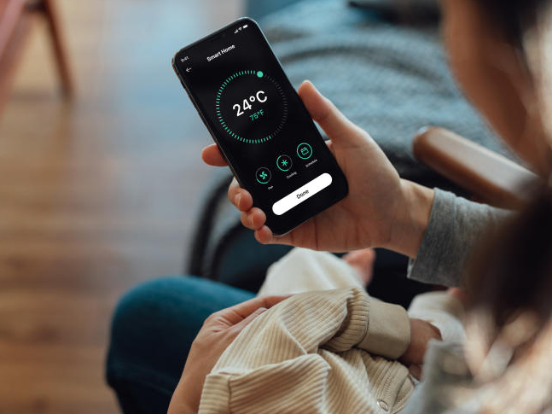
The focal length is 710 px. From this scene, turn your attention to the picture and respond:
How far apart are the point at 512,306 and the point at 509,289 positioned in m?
0.01

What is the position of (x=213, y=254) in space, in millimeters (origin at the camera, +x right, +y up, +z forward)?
(-92, -71, 1049)

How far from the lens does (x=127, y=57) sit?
201cm

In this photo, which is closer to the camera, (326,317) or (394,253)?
(326,317)

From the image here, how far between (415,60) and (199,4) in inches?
48.0

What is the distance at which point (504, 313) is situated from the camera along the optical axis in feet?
1.46

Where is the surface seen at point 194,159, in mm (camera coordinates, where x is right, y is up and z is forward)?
(-204, 119, 1764)

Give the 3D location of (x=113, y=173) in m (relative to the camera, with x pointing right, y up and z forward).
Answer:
(-0.40, 0.08, 1.73)

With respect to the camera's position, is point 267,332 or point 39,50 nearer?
point 267,332

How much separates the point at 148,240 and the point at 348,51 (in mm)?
666

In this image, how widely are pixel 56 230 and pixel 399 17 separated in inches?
34.8

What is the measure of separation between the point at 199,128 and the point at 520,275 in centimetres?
146

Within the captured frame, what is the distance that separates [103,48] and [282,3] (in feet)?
2.80

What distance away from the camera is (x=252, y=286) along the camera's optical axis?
0.97 m

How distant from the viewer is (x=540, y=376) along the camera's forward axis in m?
0.44

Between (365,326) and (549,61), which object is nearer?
(549,61)

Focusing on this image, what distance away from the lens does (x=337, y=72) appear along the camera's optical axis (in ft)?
3.74

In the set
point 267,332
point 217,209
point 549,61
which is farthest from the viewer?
point 217,209

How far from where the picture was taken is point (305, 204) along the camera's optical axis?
0.75 metres

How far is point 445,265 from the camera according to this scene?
742mm

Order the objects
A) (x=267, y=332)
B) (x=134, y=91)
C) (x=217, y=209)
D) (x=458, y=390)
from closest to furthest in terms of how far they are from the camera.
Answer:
(x=458, y=390), (x=267, y=332), (x=217, y=209), (x=134, y=91)

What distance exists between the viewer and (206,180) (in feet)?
5.61

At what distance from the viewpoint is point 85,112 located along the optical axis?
187cm
